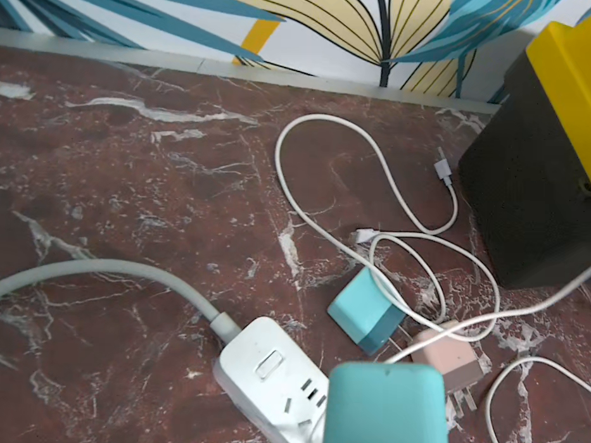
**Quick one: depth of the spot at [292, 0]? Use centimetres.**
about 38.8 centimetres

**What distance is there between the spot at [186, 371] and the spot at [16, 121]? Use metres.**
about 0.191 metres

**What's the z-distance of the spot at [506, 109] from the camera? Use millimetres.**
about 346 millimetres

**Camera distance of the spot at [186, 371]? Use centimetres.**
about 26.9 centimetres

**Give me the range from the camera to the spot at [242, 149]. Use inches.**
about 14.2 inches

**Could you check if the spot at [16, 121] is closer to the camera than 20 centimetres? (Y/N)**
N

